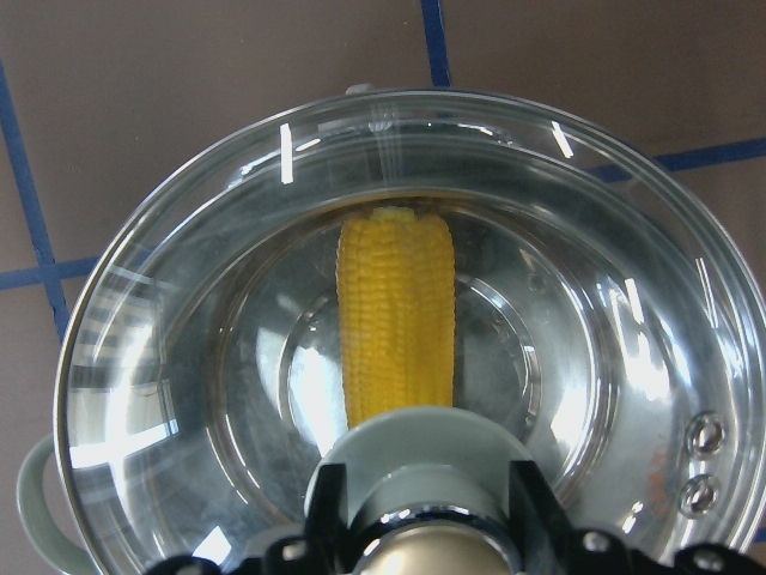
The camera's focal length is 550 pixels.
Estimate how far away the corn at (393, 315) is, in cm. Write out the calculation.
True span ≈ 4.9 cm
Edges: (340, 319), (454, 312)
Span in the image = √((454 − 340)² + (319 − 312)²) = 114 px
Depth = focal length × true span / span in the image = 550 × 4.9 / 114 = 23.6 cm
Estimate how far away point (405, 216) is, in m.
0.224
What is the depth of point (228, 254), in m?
0.196
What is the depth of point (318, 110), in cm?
19.0
